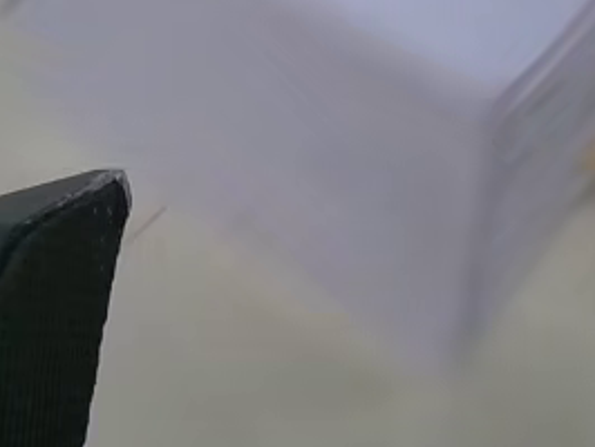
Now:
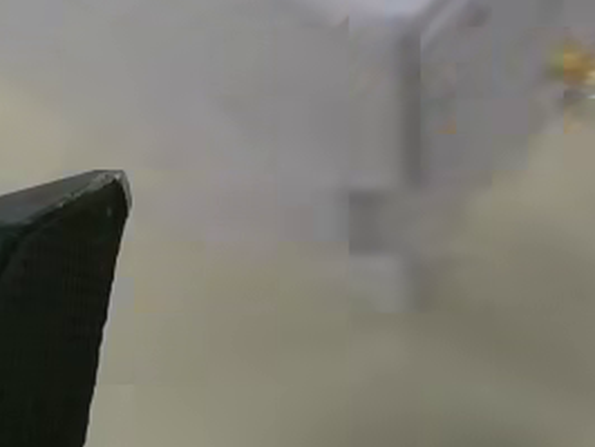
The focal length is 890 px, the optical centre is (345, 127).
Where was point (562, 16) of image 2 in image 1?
out of view
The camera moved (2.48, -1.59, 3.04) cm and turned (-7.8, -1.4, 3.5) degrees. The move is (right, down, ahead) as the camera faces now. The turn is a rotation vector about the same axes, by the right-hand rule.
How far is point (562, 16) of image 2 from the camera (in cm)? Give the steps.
In image 1: out of view, so can't triangulate
Depth ~ 22.7 cm
